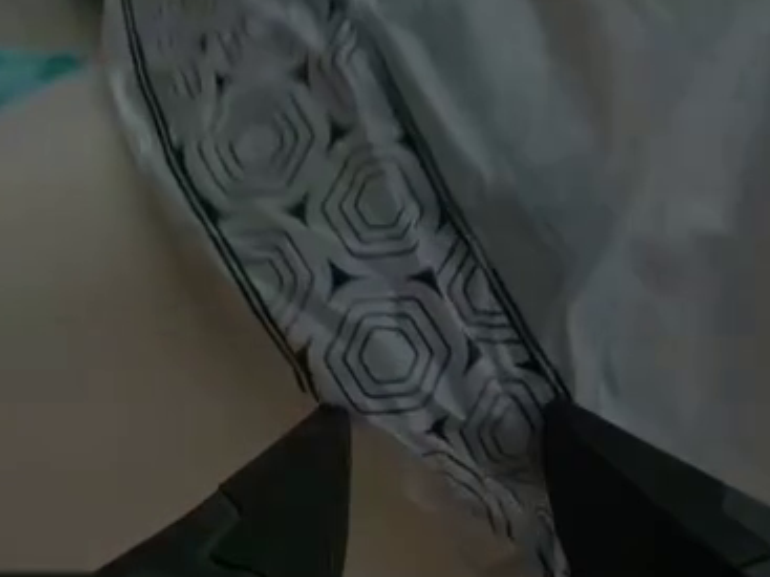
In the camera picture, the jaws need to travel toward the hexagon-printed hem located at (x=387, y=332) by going up.
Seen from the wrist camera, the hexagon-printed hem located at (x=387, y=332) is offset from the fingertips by 1.1 centimetres left.
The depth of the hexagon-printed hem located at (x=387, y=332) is 10.9 centimetres.
